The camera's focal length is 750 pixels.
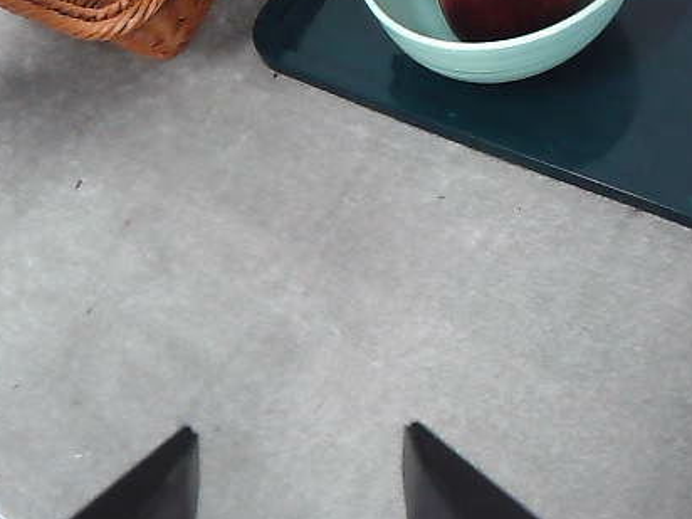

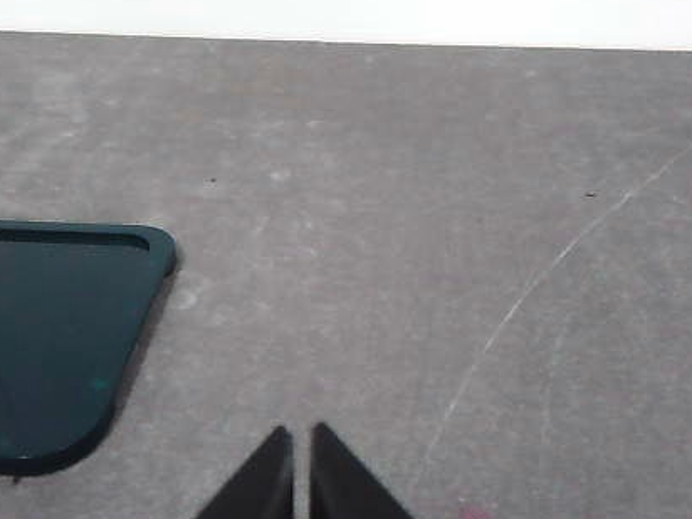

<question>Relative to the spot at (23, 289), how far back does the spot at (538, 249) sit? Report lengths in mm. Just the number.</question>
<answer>58</answer>
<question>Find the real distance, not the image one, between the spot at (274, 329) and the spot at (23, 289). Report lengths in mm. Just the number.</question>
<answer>123</answer>
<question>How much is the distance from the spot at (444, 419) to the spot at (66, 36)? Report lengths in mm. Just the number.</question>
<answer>570</answer>
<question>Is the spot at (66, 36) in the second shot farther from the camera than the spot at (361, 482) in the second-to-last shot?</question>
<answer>yes</answer>
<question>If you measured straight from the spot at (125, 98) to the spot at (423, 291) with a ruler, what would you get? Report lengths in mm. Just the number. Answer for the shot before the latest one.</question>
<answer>213</answer>
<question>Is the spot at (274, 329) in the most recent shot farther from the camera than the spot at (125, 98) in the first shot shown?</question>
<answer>no</answer>
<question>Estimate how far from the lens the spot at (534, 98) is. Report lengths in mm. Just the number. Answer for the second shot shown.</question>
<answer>602</answer>
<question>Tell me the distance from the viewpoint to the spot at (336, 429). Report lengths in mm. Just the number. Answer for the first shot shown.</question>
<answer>317</answer>
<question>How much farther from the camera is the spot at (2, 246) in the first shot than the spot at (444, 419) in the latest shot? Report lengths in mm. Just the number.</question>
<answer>107</answer>
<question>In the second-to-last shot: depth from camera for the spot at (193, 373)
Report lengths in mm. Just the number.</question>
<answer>344</answer>
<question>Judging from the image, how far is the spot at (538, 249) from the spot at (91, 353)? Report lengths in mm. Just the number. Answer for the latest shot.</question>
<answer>235</answer>
